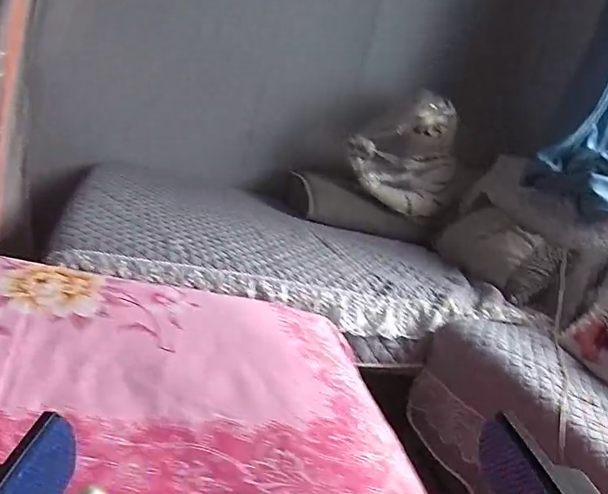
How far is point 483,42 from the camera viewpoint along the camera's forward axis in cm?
216.3

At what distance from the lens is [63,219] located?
1.137 m

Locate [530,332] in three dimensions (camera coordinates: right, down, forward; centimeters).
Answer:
(64.7, 23.6, 131.7)

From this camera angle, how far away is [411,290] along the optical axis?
1.334 meters

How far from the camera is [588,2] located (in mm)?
2002

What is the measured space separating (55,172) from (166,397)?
162.3 centimetres

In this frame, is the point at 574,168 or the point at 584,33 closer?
the point at 574,168

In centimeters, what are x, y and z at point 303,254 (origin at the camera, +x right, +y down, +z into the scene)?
(-0.2, 2.1, 139.4)

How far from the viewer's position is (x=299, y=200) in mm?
1893

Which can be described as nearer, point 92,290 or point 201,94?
point 92,290

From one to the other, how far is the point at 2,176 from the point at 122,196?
376mm

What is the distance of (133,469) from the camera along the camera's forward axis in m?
0.321

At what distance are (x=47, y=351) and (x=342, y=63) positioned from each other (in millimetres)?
1836

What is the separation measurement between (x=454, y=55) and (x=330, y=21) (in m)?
0.625

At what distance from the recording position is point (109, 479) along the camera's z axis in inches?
11.98

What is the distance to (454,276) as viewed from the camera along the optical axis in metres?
1.632

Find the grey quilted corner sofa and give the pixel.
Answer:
[246,249]

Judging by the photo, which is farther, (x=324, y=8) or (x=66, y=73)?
(x=324, y=8)
